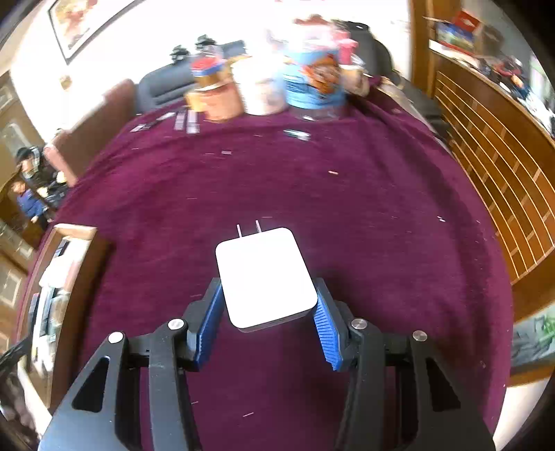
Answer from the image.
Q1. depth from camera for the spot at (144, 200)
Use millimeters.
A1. Approx. 298 mm.

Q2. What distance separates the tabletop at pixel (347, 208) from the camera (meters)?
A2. Approx. 0.214 m.

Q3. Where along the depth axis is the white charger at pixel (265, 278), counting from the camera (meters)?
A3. Approx. 0.111 m.

